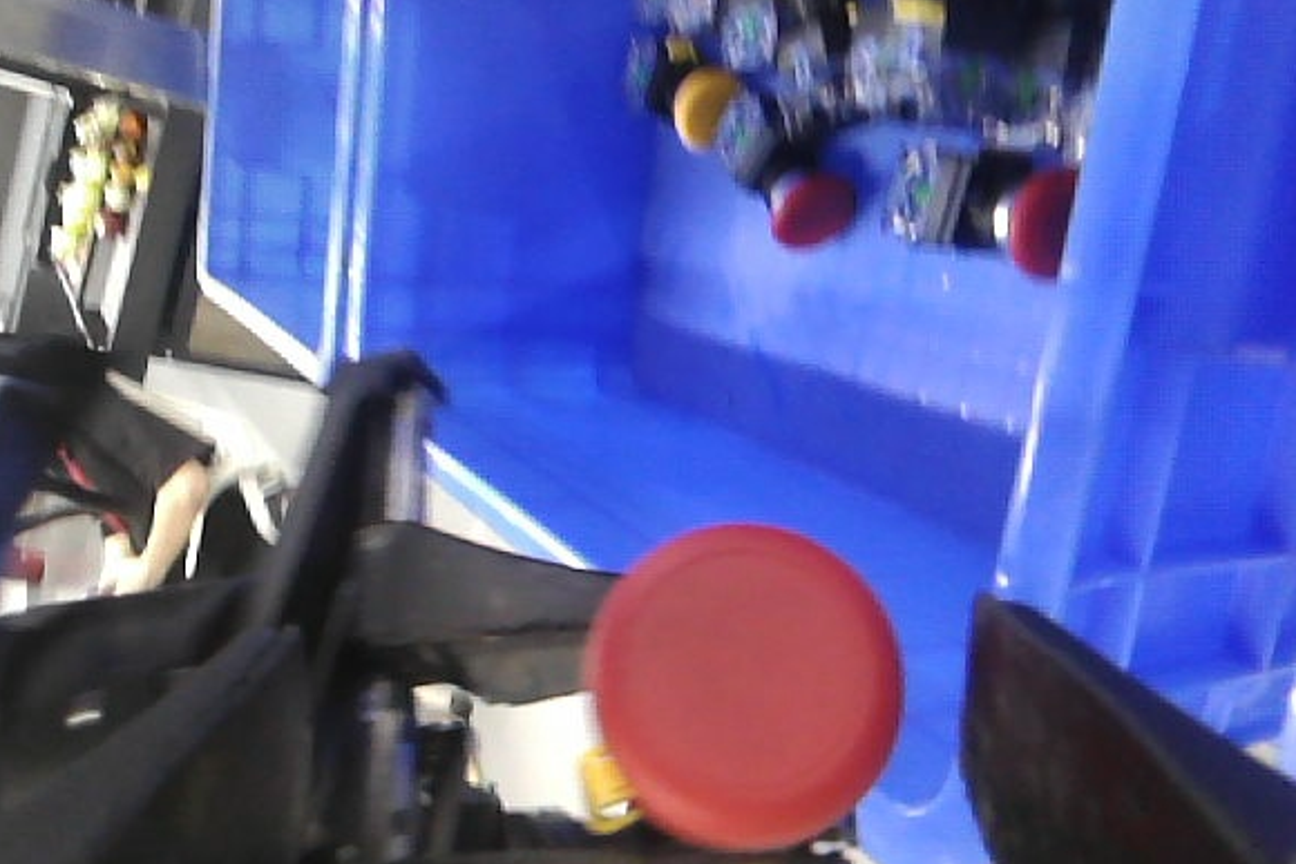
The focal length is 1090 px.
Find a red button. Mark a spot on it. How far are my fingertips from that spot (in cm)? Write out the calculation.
Where the fingertips would meet: pixel (636, 696), depth ≈ 11.7 cm
Red button: pixel (742, 655), depth ≈ 11.8 cm
Forward = object depth - fingertip depth = 11.8 - 11.7 = 0.1 cm
Right of the fingertips ≈ 1.2 cm
Down from the fingertips ≈ -0.4 cm
Distance = √(forward² + right² + down²) = √(0.1² + 1.2² + (-0.4)²) = 1.3 cm
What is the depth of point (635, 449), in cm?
47.8
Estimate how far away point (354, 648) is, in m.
0.165
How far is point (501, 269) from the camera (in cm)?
54.1
